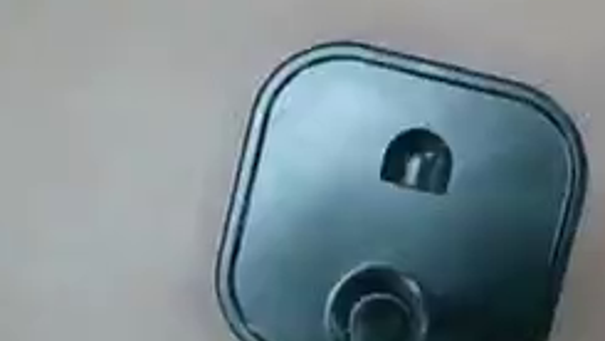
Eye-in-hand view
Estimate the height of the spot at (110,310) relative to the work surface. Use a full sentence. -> The spot at (110,310) is 0 millimetres above the work surface.
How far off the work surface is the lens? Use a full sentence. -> The camera is 367 millimetres above the work surface.
